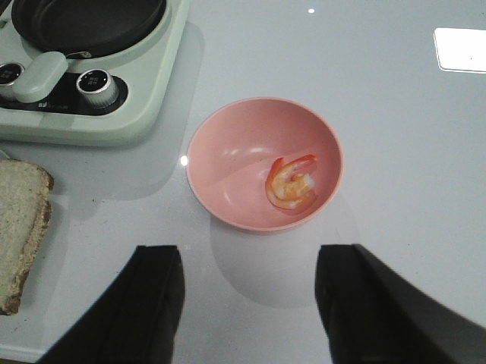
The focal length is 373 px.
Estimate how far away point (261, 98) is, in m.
0.350
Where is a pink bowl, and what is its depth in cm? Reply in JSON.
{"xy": [228, 129], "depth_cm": 35.8}
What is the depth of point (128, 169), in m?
0.390
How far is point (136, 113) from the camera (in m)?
0.351
